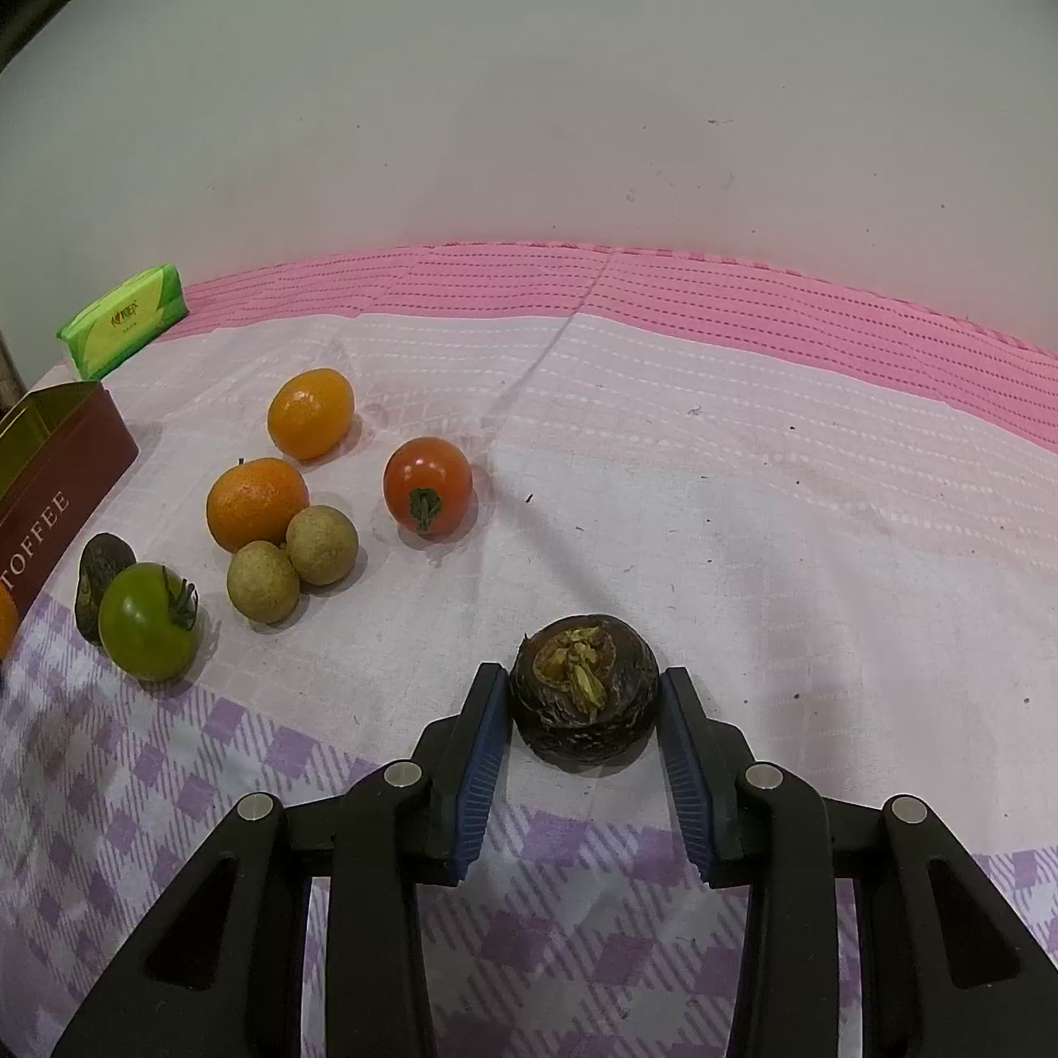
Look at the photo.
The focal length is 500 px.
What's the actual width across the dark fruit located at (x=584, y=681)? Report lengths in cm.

The dark fruit located at (x=584, y=681): about 3.3 cm.

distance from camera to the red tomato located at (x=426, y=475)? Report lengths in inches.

Close to 5.7 in.

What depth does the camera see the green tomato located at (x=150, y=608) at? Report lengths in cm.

Looks like 10.8 cm.

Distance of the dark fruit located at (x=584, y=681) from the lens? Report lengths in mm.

About 106 mm.

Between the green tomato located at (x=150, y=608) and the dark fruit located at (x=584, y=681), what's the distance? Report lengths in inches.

Best guess: 5.1 in.

